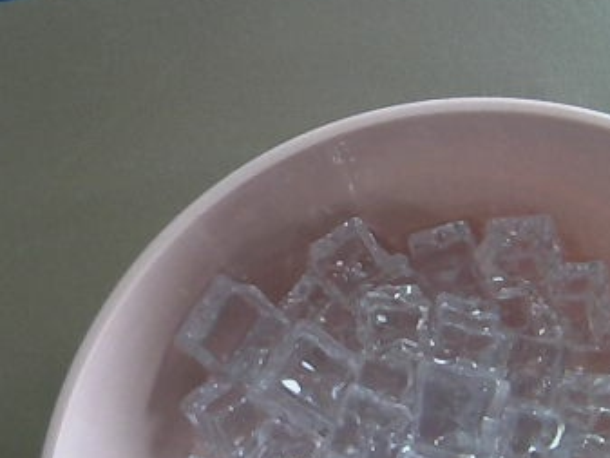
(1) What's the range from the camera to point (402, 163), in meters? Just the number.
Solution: 0.222
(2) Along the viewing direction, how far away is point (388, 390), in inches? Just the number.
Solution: 9.8
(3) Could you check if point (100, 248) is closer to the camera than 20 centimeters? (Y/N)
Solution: N
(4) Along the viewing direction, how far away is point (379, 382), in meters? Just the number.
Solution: 0.249
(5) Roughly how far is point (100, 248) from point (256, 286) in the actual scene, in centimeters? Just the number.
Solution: 7.0
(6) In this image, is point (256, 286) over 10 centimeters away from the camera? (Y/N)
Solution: Y
